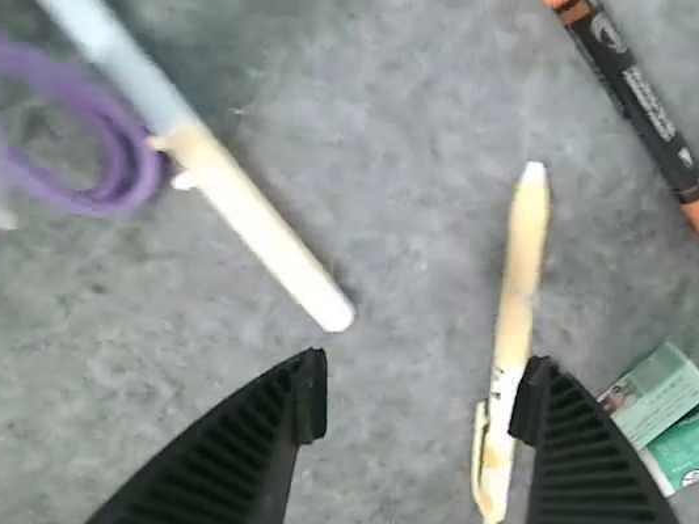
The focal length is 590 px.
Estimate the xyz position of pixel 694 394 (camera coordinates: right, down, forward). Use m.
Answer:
(0.119, 0.046, 0.198)

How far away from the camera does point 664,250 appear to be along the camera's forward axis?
200 mm

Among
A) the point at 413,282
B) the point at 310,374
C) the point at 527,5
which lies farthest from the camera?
the point at 413,282

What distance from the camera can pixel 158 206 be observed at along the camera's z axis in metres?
0.191

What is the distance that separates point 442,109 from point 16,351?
16.2cm

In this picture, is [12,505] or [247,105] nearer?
[247,105]

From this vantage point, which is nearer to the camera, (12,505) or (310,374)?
(310,374)

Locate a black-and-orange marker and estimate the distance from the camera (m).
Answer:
(640, 91), 0.177 m

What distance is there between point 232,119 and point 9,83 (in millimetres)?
64

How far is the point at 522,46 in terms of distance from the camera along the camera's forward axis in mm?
179

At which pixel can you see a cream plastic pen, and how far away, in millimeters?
(512, 339), 201 millimeters

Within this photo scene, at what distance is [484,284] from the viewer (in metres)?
0.202

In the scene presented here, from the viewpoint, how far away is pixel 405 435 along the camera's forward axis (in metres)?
0.219

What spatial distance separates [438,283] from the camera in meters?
0.202

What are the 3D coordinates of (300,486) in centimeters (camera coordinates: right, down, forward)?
(-1.8, 8.5, 22.4)

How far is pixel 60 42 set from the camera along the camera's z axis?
0.577 feet

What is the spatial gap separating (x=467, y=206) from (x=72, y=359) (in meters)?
0.143

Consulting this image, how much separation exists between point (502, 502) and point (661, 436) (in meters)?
0.063

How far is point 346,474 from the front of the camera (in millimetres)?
223
